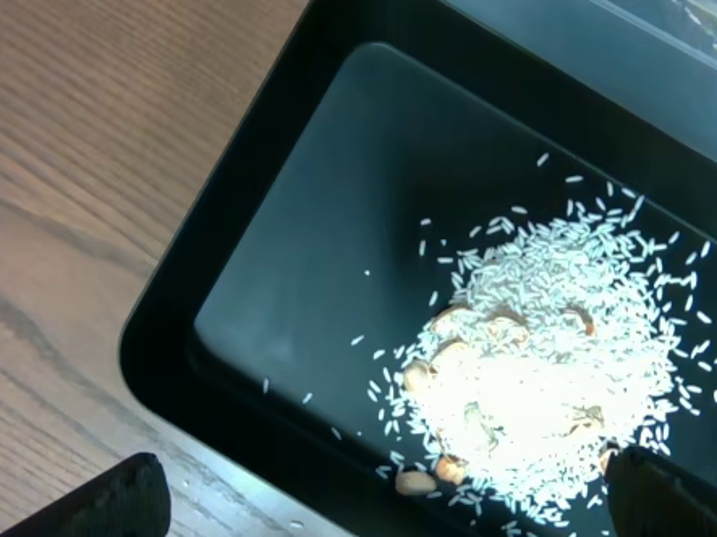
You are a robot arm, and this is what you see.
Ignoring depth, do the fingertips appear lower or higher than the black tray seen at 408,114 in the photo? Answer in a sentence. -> The fingertips are lower in the photo.
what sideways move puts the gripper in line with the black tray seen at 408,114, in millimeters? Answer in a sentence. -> The lateral move that lines the hand up with the black tray seen at 408,114 is 11 millimeters right.
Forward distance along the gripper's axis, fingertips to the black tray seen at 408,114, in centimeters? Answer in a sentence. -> The fingertips would draw level with the black tray seen at 408,114 after a forward move of 16.8 centimeters.
